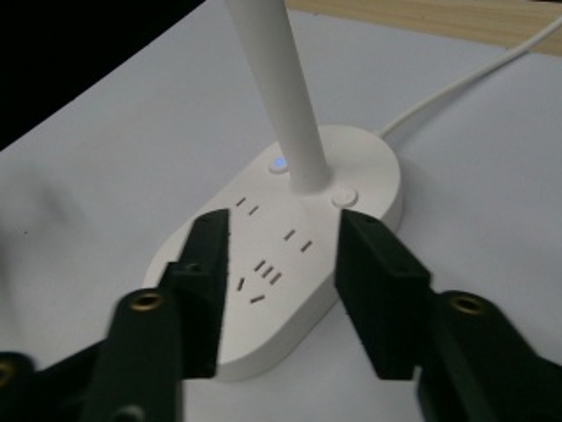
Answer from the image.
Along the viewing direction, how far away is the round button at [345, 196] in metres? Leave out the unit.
0.219
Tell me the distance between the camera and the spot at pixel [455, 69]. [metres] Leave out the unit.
0.298
